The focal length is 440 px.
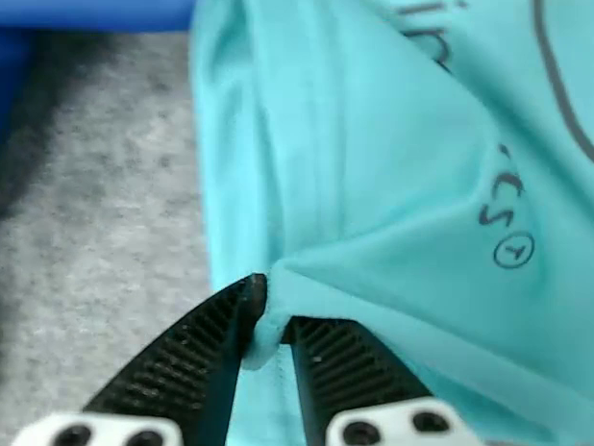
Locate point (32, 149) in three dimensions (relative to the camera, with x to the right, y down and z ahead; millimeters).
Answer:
(-81, -23, 132)

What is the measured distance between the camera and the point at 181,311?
0.140m

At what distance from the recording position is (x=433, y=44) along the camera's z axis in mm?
119

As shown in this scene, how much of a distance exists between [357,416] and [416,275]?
0.057 metres

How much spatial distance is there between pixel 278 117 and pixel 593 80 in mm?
86

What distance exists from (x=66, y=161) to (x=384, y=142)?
0.096 meters

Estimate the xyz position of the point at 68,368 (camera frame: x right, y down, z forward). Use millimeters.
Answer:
(-75, 48, 144)

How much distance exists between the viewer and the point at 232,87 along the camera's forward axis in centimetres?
12.2

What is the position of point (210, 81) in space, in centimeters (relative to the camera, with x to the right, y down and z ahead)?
(-2.5, -4.0, 12.2)

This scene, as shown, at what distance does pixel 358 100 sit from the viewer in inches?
4.72

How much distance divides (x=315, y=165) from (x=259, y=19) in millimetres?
42

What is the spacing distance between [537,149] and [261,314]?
3.48 inches

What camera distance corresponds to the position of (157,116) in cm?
13.0

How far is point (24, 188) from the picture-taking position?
0.134 metres

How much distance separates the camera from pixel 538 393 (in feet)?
0.419

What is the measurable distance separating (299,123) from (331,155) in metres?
0.012

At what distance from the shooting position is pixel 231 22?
119mm

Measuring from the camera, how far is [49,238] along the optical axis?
0.137 metres
